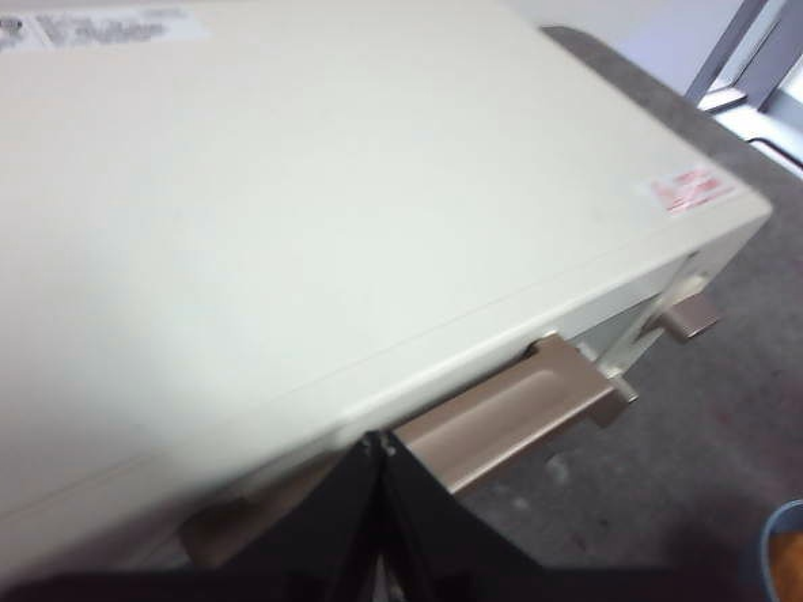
How far ahead of the fingertips, along the approach axis, is the beige bar handle @ (474, 431)? Reply in plain English.
Depth-wise, along the approach, the beige bar handle @ (474, 431) lies in front of the fingers by 0.054 m.

Based on this wrist cam shot, is the beige bar handle @ (474, 431) left of where the TCP is now? True or false?
false

